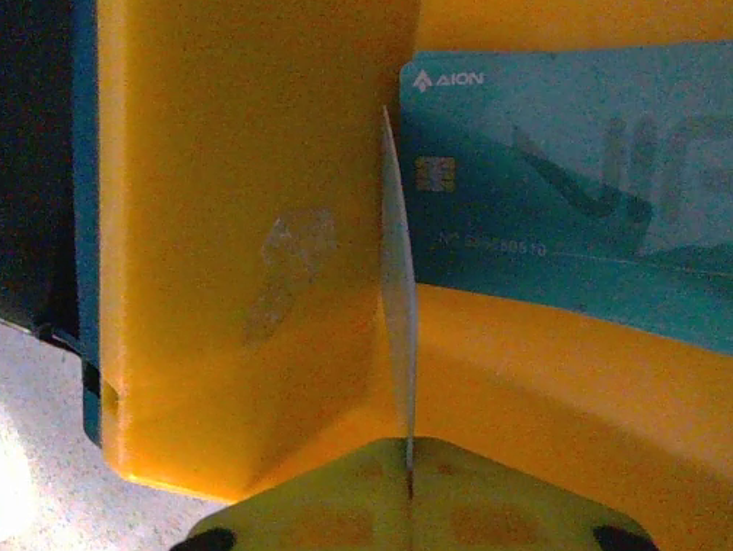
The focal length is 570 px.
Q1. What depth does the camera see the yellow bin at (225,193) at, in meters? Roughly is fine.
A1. 0.11 meters

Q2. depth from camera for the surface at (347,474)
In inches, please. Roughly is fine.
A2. 3 inches

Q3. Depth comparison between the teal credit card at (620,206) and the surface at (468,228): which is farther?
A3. the surface at (468,228)

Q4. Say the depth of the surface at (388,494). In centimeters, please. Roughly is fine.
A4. 7 centimeters

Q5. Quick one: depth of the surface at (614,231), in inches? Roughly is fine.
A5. 4 inches

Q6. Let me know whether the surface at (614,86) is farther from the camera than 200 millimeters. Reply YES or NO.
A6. NO

